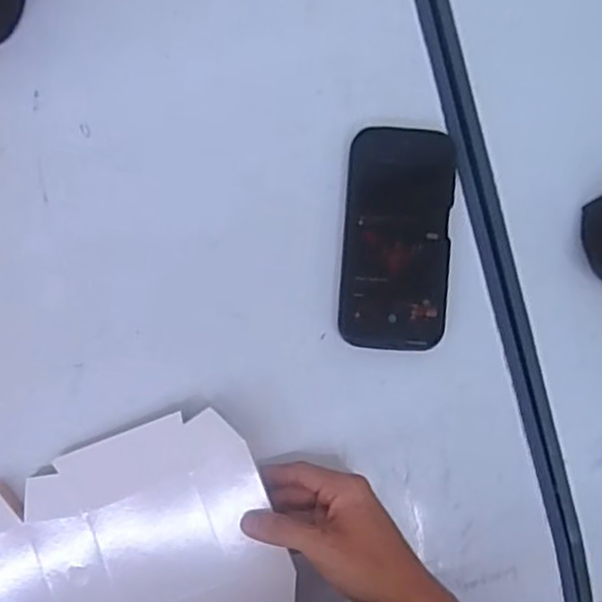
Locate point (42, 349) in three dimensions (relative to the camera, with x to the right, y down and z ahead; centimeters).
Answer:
(-20.8, 3.9, 51.5)

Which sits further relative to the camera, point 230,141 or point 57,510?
point 230,141

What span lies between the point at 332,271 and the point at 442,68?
0.182 meters

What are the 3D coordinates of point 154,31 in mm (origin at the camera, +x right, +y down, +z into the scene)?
(-119, -208, 550)

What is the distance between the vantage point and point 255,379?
1.733 feet

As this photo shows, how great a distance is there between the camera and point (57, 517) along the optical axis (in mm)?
478

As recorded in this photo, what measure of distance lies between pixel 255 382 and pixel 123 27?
0.297 m

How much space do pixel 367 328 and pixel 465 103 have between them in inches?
7.60

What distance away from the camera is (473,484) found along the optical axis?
1.763ft

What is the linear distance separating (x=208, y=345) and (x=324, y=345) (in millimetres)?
93

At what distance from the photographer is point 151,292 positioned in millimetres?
526

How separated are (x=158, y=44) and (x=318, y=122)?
14.1 centimetres

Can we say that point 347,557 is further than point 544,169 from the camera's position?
No

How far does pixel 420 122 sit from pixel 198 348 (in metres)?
0.247

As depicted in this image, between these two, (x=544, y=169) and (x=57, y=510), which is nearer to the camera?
(x=57, y=510)

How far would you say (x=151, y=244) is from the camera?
20.86 inches

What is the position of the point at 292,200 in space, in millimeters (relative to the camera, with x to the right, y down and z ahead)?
(-10, -75, 544)

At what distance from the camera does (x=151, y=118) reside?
1.775 feet

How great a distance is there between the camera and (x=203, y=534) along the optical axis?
49.3 cm

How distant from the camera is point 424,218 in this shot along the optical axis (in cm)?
54.5

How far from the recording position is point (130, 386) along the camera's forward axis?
51.4 cm
